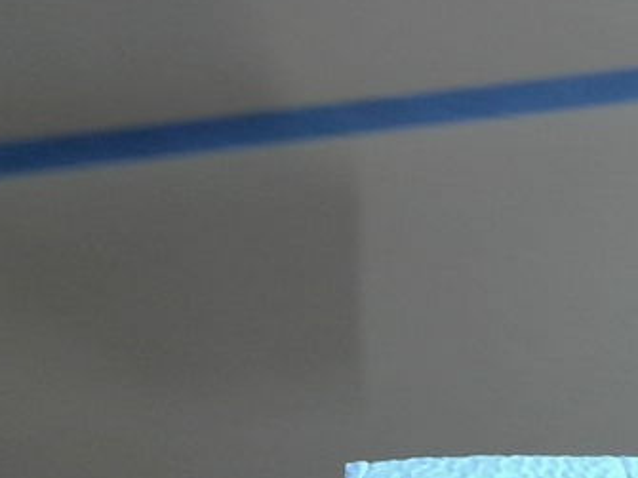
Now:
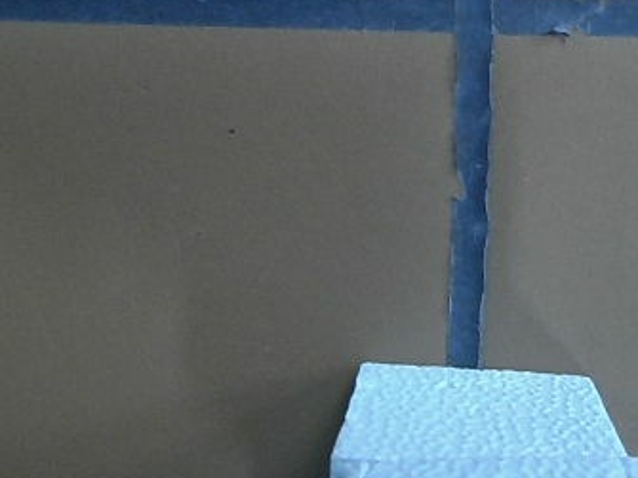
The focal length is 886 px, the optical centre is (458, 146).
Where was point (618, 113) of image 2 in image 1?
out of view
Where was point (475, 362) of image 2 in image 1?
out of view
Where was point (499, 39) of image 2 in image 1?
out of view
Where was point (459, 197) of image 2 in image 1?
out of view
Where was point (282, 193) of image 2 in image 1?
out of view
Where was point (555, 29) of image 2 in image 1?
out of view
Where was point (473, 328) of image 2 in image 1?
out of view
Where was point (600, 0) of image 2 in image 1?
out of view
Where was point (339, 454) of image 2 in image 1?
out of view
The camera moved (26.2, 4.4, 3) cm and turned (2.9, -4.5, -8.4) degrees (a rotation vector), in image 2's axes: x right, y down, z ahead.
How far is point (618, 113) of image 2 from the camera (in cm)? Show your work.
Match in image 1: out of view, so can't triangulate
Estimated depth ≈ 22.7 cm
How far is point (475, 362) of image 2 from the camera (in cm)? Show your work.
Match in image 1: out of view, so can't triangulate
Estimated depth ≈ 23.0 cm
